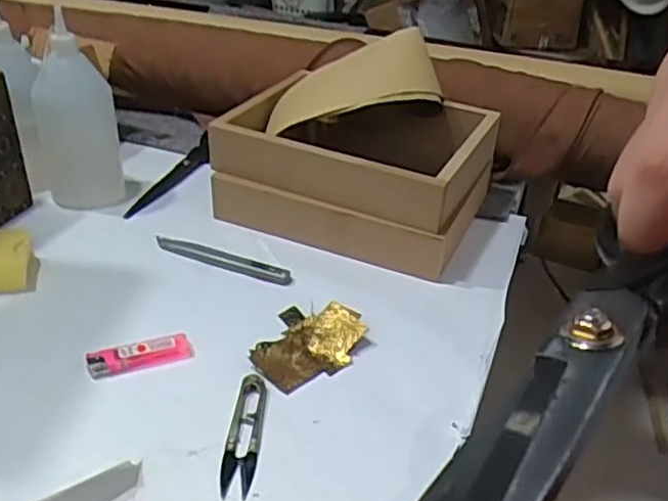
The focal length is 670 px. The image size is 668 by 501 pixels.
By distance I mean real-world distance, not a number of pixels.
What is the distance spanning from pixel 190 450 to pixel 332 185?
0.912 feet

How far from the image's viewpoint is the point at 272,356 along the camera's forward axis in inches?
20.96

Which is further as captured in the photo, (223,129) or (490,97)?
(490,97)

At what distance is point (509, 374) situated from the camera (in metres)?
1.736

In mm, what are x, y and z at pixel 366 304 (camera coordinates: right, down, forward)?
(29, 47, 587)

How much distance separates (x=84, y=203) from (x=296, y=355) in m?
0.331

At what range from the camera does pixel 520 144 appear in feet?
2.593

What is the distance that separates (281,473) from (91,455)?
128 millimetres

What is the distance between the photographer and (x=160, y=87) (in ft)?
2.881

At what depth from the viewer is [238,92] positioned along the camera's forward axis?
870 millimetres

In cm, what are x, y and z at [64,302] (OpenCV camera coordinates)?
(-22.9, 4.4, 57.8)

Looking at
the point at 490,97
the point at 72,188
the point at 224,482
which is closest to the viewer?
the point at 224,482

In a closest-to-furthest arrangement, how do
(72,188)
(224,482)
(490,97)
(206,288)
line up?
1. (224,482)
2. (206,288)
3. (72,188)
4. (490,97)

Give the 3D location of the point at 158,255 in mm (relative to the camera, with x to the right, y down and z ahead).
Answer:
(-169, 4, 647)

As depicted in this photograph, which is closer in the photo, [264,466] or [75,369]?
[264,466]

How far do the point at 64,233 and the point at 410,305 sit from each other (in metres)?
0.339

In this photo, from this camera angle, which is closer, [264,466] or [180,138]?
[264,466]

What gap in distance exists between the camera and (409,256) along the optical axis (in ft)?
2.123

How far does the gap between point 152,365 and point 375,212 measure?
242 millimetres

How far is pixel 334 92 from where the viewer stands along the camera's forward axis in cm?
71.7

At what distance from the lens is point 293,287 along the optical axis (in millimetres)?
613

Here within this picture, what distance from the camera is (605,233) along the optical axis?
0.238 meters

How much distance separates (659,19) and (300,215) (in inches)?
53.68
